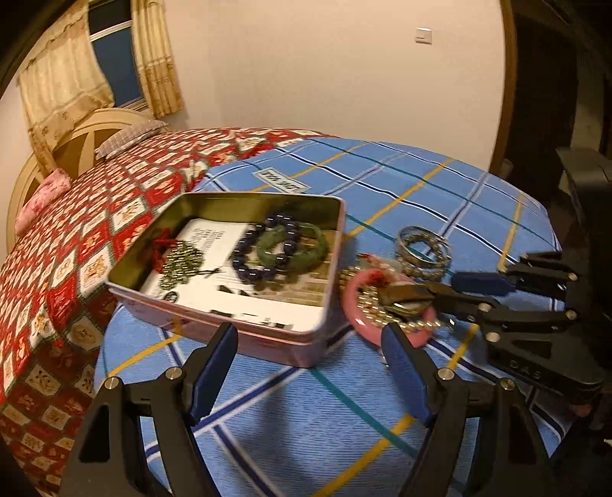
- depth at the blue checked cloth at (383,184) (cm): 32.2
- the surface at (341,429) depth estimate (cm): 11.5
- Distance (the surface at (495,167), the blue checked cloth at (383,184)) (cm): 112.4
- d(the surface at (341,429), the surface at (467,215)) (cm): 28.7
